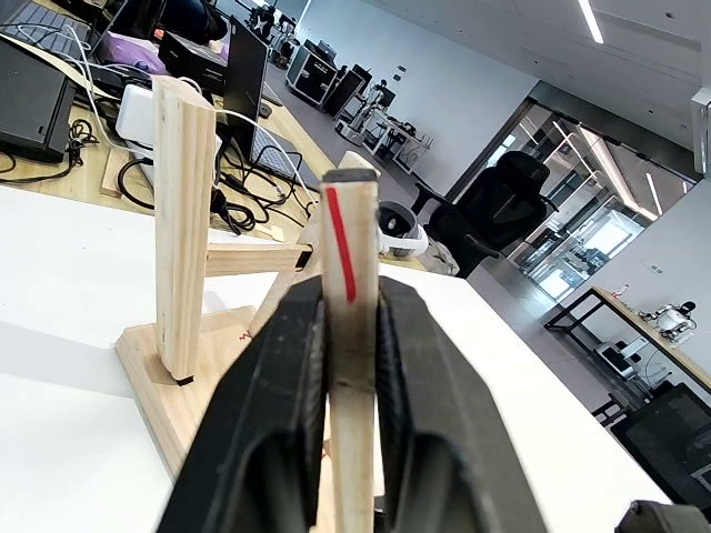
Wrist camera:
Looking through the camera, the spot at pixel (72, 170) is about 44.1 centimetres away.
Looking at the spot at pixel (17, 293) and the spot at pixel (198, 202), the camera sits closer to the spot at pixel (198, 202).
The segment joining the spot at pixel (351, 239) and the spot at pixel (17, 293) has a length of 34.2 centimetres.
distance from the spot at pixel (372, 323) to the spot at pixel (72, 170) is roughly 54.0 centimetres
